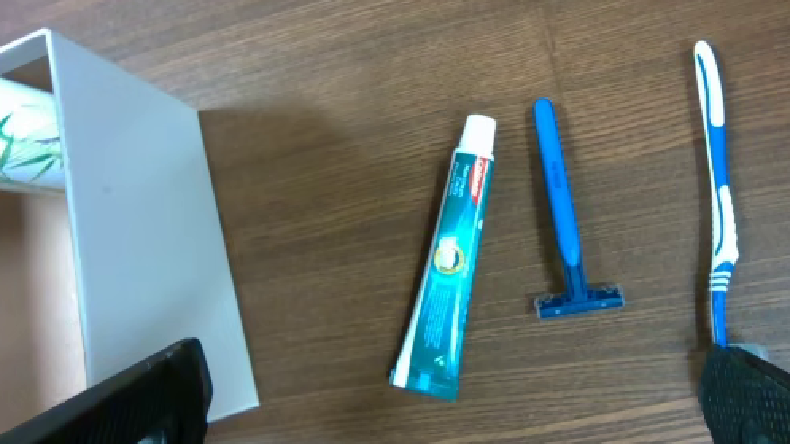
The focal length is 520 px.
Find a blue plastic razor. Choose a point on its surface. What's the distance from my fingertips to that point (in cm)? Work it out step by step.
Where the fingertips would meet: at (465, 368), depth ≈ 9.5 cm
Blue plastic razor: at (584, 299), depth ≈ 24.7 cm
Ahead = object depth - fingertip depth = 24.7 - 9.5 = 15.2 cm
Right of the fingertips ≈ 5.6 cm
Down from the fingertips ≈ 2.3 cm
Distance = √(ahead² + right² + down²) = √(15.2² + 5.6² + 2.3²) = 16.4 cm
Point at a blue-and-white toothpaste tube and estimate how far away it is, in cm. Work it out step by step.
Position in the image: (428, 365)
Edges: (422, 394), (465, 120)
Size in the image = √((465 - 422)² + (394 - 120)²) = 277 px
True size ≈ 14.1 cm
Depth = focal length · true size / size in the image = 520 · 14.1 / 277 = 26.5 cm
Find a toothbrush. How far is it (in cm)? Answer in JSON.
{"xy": [706, 70], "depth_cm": 26.6}
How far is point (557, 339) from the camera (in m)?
0.258
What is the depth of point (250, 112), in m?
0.320
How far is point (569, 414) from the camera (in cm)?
24.8
